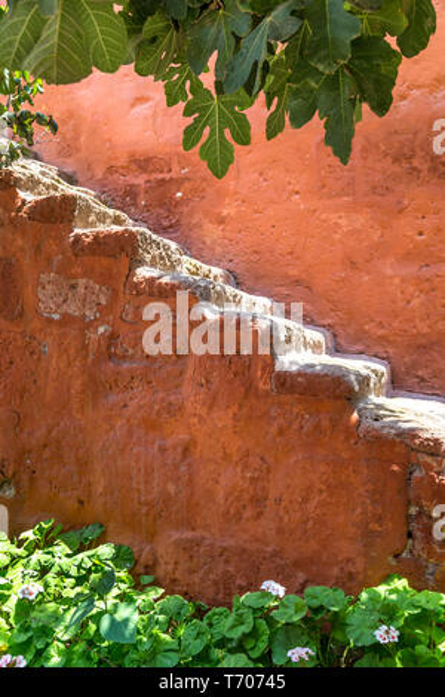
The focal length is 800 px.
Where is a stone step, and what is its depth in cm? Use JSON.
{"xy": [328, 377], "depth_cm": 234.0}
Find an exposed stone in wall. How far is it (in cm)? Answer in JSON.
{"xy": [70, 297], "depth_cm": 274.1}
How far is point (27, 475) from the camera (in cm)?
279.4
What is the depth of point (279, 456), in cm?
240.8
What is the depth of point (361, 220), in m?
3.563
